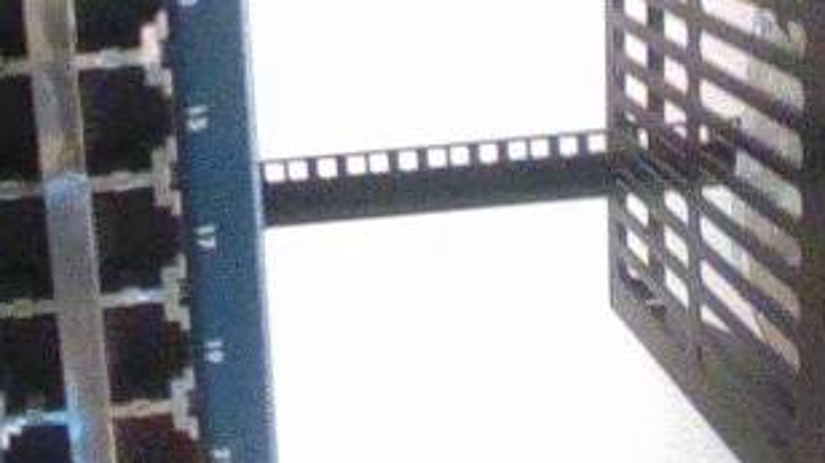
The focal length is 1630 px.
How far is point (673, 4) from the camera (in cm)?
52.3
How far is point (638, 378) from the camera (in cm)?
256.9
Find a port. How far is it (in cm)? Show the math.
Location: (137, 234)
Opposite edges: (134, 188), (144, 287)
Span in the image = √((144 - 134)² + (287 - 188)²) = 100 px
True span ≈ 1.2 cm
Depth = focal length × true span / span in the image = 1630 × 1.2 / 100 = 19.6 cm
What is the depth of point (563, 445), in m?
2.560
